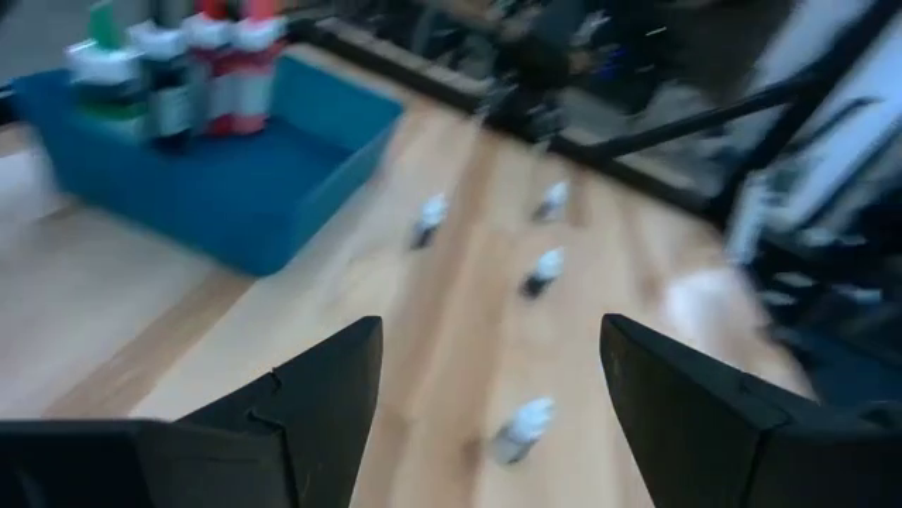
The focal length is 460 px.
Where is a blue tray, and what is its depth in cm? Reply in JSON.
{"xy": [317, 160], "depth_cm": 45.8}
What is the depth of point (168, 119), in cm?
34.2
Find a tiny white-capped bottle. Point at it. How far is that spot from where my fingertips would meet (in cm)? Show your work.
Where the fingertips would meet: at (496, 338), depth ≈ 11.0 cm
Tiny white-capped bottle: at (433, 212), depth ≈ 38.8 cm
Forward = object depth − fingertip depth = 38.8 − 11.0 = 27.8 cm
Right of the fingertips ≈ -2.8 cm
Down from the fingertips ≈ -5.8 cm
Total distance = √(forward² + right² + down²) = √(27.8² + (-2.8)² + (-5.8)²) = 28.5 cm
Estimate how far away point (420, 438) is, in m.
0.26
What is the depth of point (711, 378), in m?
0.07
